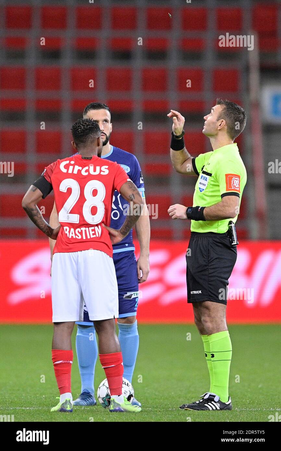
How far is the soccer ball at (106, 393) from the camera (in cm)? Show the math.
Edge pixels: (97, 393), (133, 393)
Actual size: about 23.8 cm
Size in pixels = 133 - 97 = 36 px
Focal length: about 640 px
Distance from the camera = focal length * actual size / size in pixels = 640 * 23.8 / 36 = 423.1 cm
